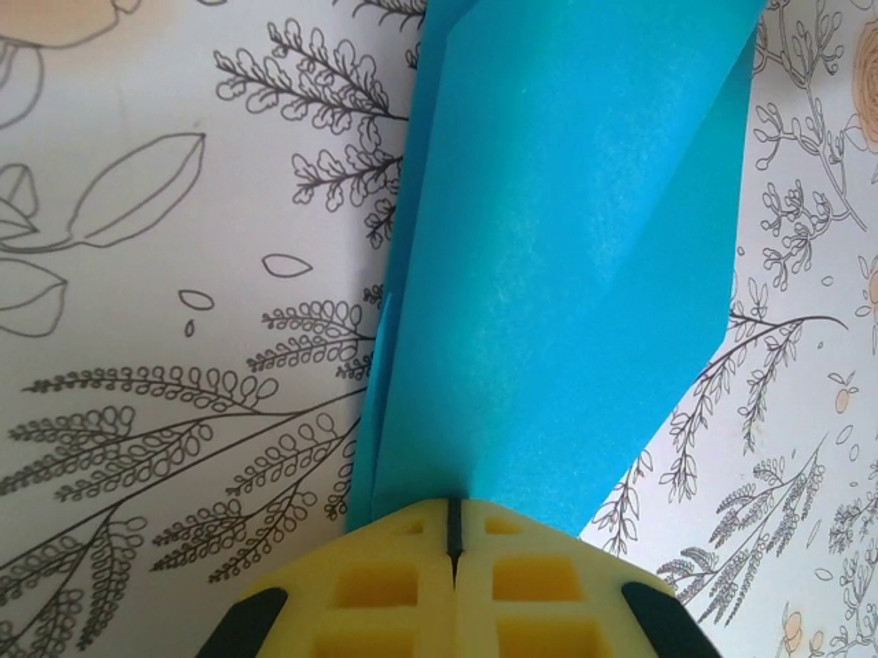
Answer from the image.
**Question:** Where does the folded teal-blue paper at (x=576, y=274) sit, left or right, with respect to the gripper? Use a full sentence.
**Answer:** To grasp the folded teal-blue paper at (x=576, y=274), the jaws have to slide right.

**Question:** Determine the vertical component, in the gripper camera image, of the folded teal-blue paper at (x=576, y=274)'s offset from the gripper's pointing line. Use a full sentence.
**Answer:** In the end effector's frame, the folded teal-blue paper at (x=576, y=274)'s up/down displacement from the approach line is 3.9 centimeters up.

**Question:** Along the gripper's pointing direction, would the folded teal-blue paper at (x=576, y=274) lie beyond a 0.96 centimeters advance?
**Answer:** Yes

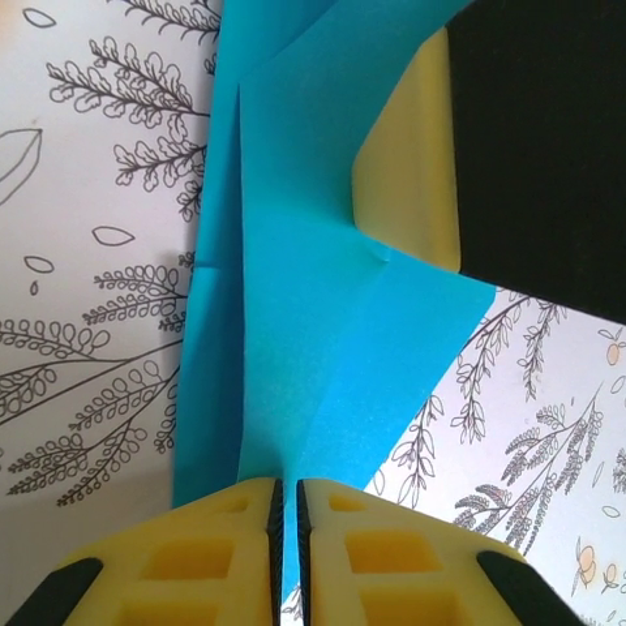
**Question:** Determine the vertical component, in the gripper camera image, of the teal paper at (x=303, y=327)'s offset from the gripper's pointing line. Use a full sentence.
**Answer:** In the end effector's frame, the teal paper at (x=303, y=327)'s up/down displacement from the approach line is 2.1 centimeters up.

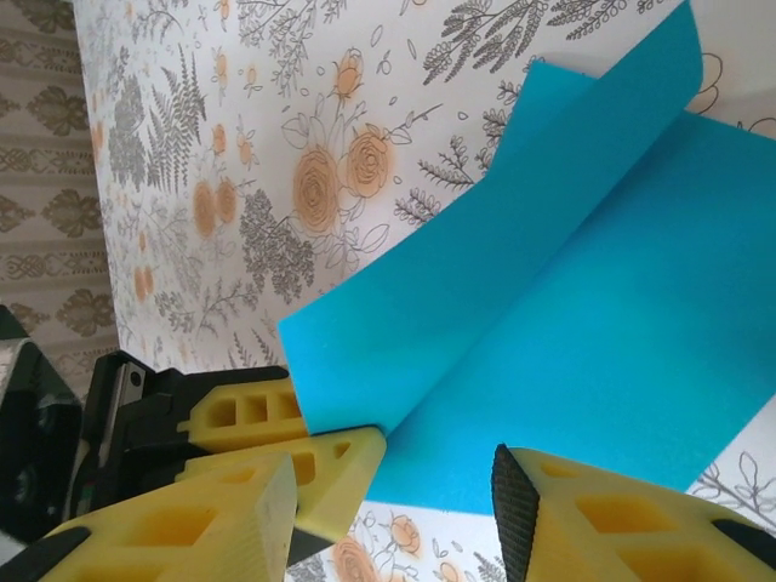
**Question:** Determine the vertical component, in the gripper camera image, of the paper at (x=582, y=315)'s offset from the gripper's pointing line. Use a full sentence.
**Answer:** In the end effector's frame, the paper at (x=582, y=315)'s up/down displacement from the approach line is 1.0 centimeters up.

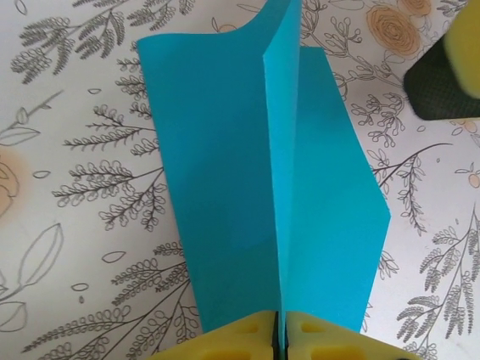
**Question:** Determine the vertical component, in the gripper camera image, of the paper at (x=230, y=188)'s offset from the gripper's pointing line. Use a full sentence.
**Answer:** In the end effector's frame, the paper at (x=230, y=188)'s up/down displacement from the approach line is 2.1 centimeters up.

